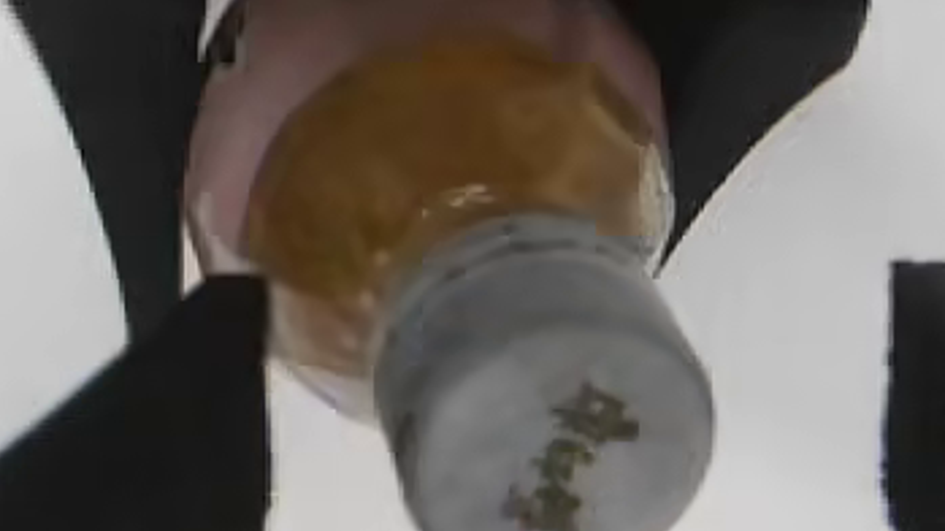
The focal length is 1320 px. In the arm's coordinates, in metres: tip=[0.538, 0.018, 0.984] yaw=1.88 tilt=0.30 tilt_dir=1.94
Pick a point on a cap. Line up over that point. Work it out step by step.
Cap: at (545, 434)
Spot straight below the gripper: (590, 378)
Offset right in the picture ~ -0.005 m
Offset up in the picture ~ -0.004 m
Picture right, in the arm's axes = (cos(yaw), sin(yaw)) = (cos(1.88), sin(1.88)) = (-0.304, 0.953)
Picture up, in the arm's axes = (-sin(yaw), cos(yaw)) = (-0.953, -0.304)
Move = offset right * picture right + offset up * picture up = -0.005 * (-0.304, 0.953) + (-0.004) * (-0.953, -0.304) = (0.005, -0.004) m
New position = tip + move = (0.538, 0.018) + (0.005, -0.004) = (0.543, 0.014) m
Length of the move = sqrt(0.005**2 + (-0.004)**2) = 0.006 m
Already lined up (within 0.02 m)? 0.006 < 0.02, so yes
